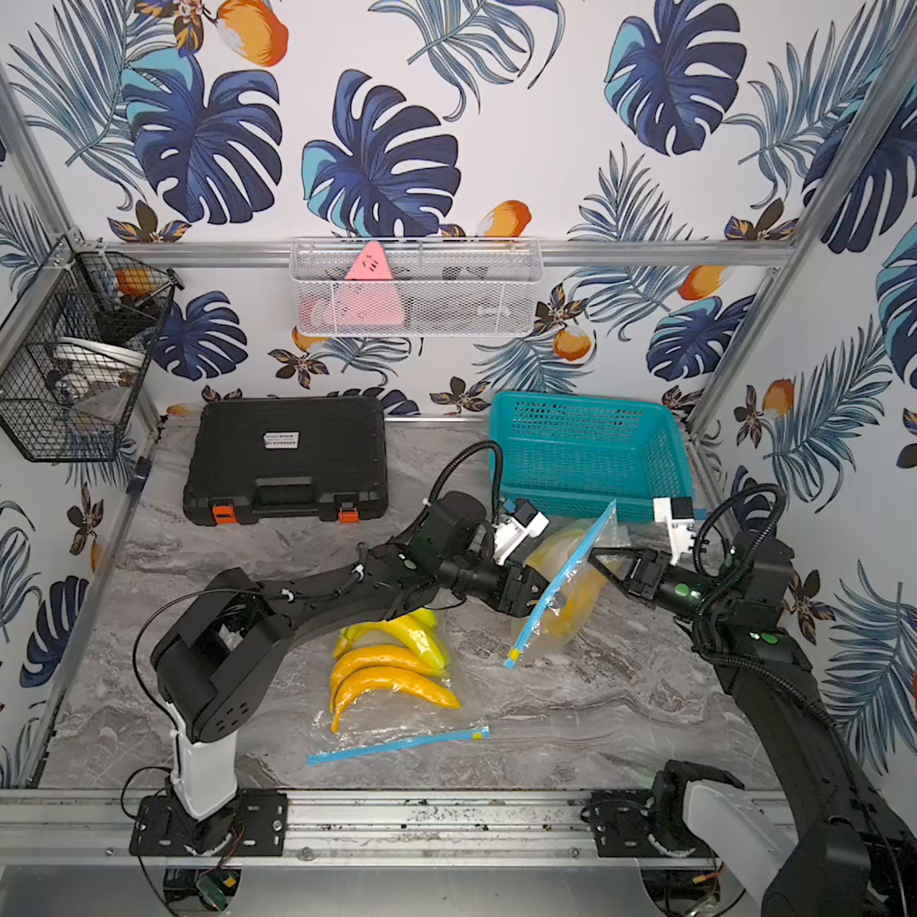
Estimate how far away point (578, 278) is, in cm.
101.3
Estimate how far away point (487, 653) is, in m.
0.917
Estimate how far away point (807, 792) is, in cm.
46.4
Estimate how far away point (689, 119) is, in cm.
81.1
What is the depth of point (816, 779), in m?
0.460
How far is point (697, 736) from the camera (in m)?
0.836
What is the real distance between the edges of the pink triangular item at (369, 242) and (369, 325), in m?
0.127
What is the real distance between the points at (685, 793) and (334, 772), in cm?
44.8
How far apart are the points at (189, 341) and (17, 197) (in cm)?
35.5
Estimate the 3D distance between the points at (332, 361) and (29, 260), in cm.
53.2
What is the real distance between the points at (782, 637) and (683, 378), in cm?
73.6
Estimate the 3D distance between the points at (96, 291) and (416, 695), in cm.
86.2
